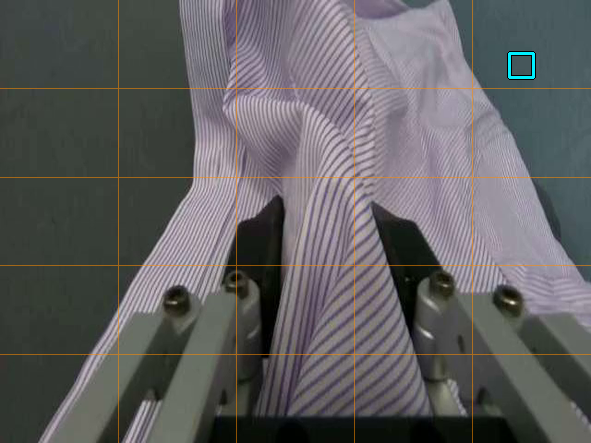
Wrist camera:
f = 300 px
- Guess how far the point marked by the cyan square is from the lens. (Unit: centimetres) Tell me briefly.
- 33.7 cm, roughly.
